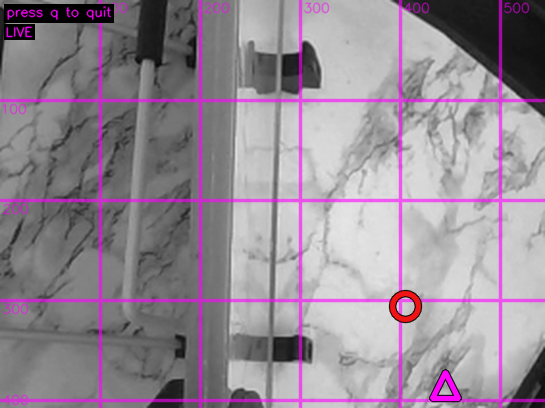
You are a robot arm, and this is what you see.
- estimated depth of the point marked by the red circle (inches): 18.3
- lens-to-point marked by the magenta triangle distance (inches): 18.7
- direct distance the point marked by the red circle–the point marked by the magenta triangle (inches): 2.4
